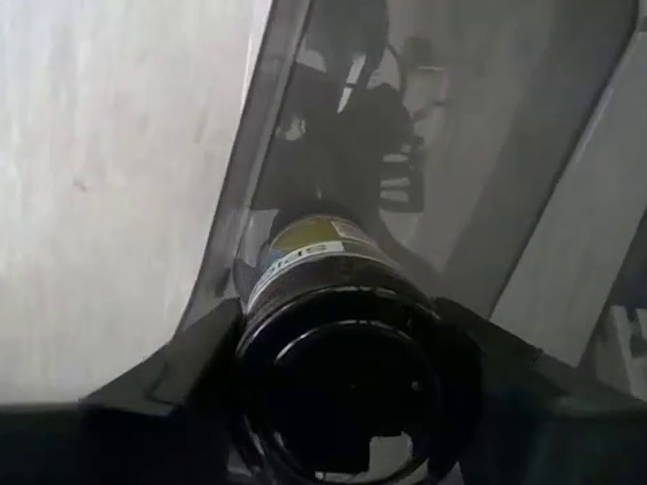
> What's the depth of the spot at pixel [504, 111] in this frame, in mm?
180 mm.
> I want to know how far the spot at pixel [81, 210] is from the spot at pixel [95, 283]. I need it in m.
0.034 m.
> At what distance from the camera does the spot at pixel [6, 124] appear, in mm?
168 mm.
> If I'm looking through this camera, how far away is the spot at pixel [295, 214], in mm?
188 mm.
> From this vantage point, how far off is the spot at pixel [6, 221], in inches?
7.1 in.
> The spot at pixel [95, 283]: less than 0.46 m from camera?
Yep.
